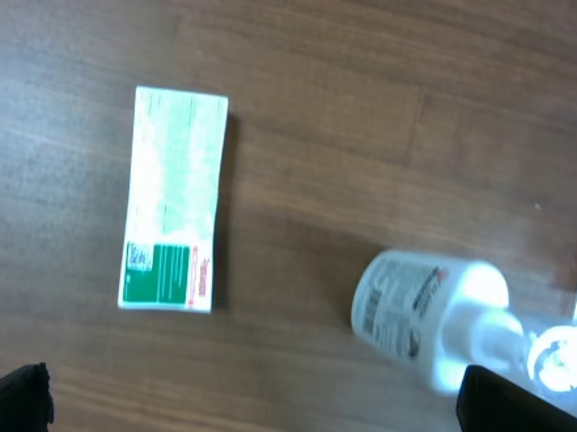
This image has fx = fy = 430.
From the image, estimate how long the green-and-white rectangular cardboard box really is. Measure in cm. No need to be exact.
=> 12
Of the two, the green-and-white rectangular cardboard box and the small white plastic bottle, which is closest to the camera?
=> small white plastic bottle
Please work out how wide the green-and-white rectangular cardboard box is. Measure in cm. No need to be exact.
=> 5
